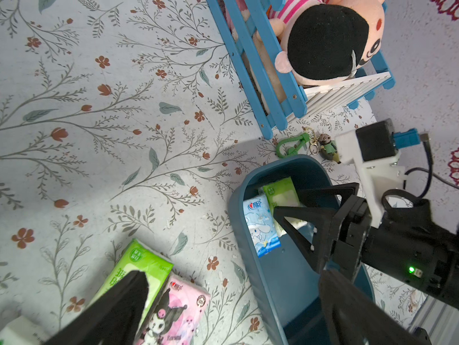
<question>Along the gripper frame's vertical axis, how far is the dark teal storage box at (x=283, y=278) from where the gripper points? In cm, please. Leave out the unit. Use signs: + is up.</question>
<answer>-18.3</answer>
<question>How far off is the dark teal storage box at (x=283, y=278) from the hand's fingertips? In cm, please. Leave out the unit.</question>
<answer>23.5</answer>
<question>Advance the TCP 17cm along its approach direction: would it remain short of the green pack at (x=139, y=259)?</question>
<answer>no</answer>
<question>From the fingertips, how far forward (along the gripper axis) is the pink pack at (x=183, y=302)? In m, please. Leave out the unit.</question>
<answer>0.065</answer>
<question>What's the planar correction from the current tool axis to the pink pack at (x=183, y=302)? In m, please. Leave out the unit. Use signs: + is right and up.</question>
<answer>(-0.059, -0.127)</answer>
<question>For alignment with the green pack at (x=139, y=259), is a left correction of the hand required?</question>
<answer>yes</answer>
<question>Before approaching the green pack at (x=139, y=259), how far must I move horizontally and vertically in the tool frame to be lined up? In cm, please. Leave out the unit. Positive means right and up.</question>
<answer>(-10.4, -8.2)</answer>
